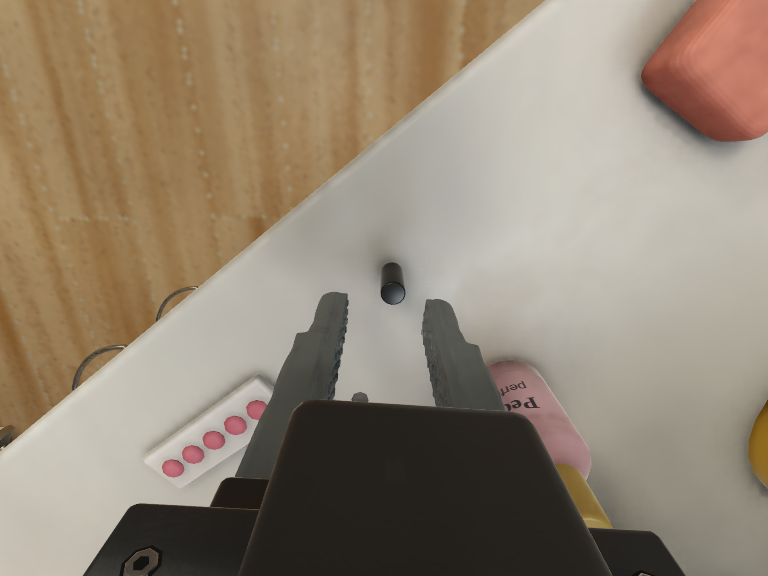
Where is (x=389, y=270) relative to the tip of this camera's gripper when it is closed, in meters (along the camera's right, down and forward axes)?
(0.002, -0.020, 0.035)

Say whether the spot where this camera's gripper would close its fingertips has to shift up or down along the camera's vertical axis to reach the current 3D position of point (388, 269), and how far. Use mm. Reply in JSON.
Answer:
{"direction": "up", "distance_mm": 21}

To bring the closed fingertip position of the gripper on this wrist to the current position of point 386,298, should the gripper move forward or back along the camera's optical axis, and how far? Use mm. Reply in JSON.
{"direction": "forward", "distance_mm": 22}

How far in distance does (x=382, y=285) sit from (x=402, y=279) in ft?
0.04

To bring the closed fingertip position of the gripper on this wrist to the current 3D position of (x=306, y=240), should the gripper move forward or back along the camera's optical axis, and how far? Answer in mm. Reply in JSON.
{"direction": "forward", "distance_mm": 43}

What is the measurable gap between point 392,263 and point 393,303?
0.103ft

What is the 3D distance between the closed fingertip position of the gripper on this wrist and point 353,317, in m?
0.06

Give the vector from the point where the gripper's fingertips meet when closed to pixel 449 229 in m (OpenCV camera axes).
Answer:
(0.035, -0.043, 0.041)

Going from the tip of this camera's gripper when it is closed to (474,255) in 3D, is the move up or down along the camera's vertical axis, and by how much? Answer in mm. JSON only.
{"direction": "up", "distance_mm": 29}

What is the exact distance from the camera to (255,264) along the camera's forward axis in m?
0.22

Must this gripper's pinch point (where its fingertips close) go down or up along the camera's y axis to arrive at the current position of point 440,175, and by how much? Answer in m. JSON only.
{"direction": "up", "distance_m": 0.069}

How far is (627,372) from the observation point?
0.24m

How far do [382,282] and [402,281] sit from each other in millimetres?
10

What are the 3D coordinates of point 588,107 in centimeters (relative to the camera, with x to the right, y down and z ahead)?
(10.0, -8.8, 18.7)

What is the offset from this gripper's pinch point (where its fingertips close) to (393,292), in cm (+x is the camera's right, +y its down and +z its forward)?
(0.4, -0.9, 2.1)

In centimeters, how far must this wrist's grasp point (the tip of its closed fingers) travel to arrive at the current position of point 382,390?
9.7

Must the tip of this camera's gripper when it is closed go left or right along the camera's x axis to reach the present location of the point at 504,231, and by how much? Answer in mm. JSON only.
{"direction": "right", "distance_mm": 65}

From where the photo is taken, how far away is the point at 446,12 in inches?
32.50

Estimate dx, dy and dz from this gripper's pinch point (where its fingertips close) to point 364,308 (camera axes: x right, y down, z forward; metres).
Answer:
(-0.012, 0.001, 0.058)

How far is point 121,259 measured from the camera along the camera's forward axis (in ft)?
3.38
